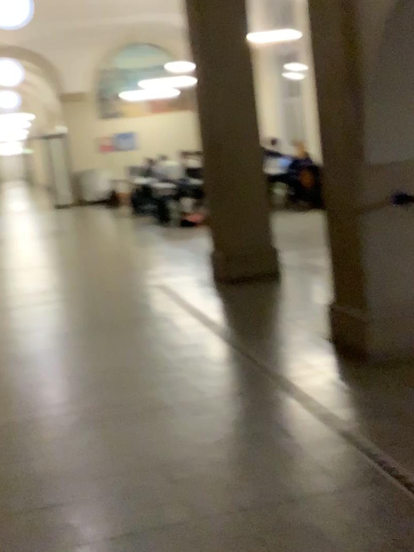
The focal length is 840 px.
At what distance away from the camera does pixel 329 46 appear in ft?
16.3

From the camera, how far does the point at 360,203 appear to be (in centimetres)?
487

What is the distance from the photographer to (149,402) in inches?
185

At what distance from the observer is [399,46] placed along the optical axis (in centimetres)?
451

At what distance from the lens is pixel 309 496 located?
330 cm

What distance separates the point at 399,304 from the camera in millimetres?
4957

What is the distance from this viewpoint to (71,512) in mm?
3374

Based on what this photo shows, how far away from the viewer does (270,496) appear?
3.34 meters
